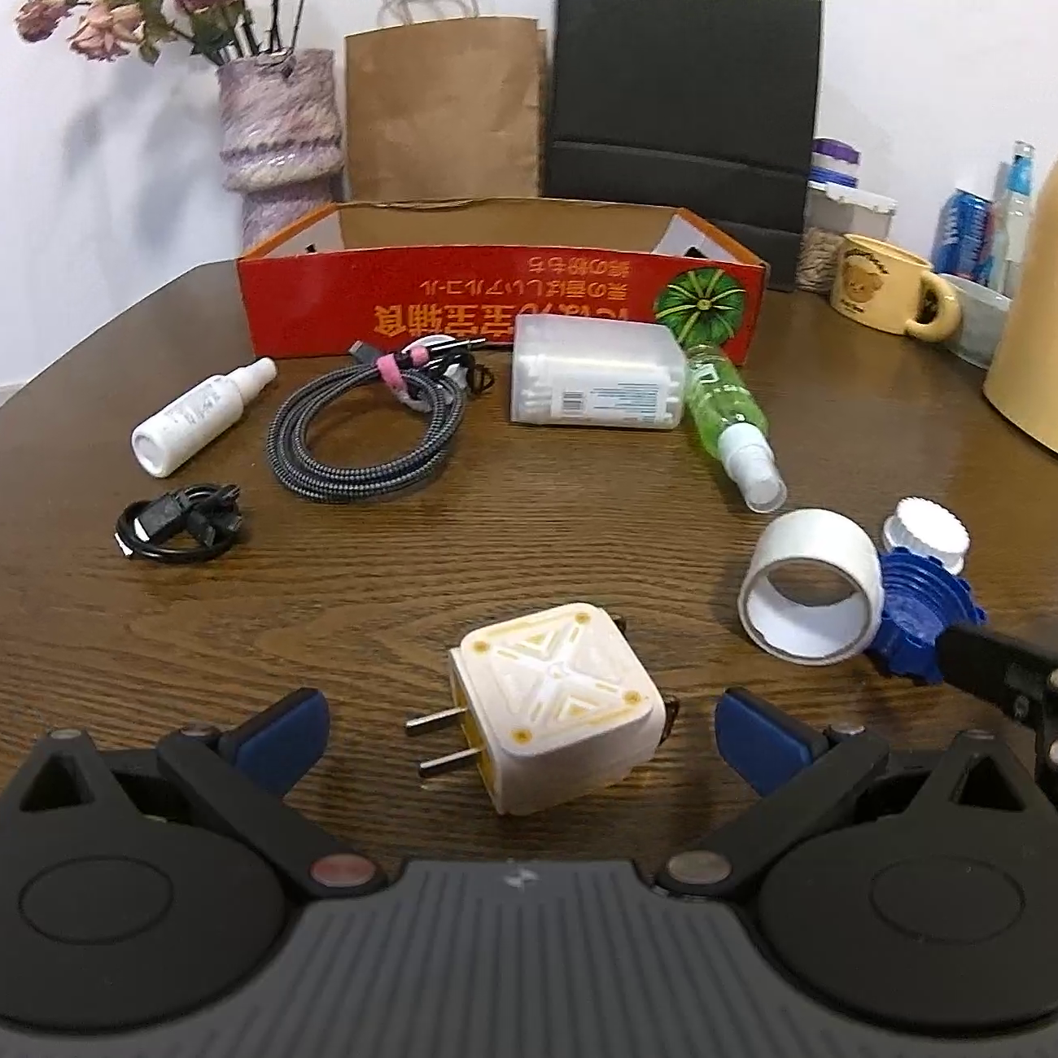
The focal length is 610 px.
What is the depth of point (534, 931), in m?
0.05
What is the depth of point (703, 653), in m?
0.19
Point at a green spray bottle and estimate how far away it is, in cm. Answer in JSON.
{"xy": [732, 427], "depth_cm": 25.5}
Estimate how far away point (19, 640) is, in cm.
17.7
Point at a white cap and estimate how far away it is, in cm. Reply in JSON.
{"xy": [922, 526], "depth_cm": 21.9}
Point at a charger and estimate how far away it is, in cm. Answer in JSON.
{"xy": [556, 706], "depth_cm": 13.6}
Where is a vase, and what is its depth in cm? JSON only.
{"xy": [280, 152], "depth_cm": 47.1}
